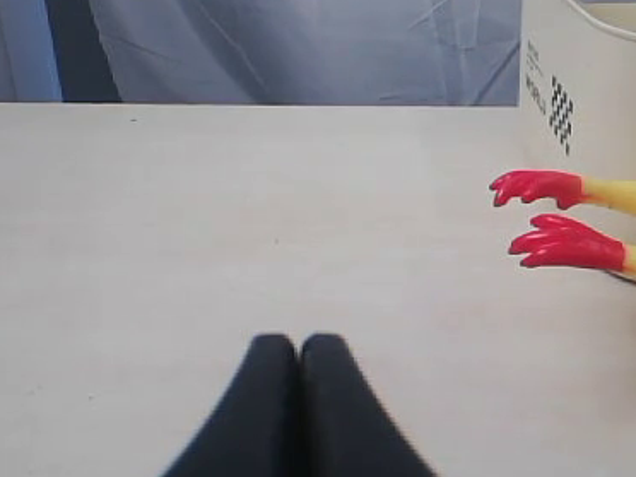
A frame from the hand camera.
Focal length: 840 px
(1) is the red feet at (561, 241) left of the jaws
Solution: no
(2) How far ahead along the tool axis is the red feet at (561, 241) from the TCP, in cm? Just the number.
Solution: 21.9
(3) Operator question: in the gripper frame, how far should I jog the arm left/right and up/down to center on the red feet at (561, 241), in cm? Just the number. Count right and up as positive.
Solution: [11.1, -8.1]
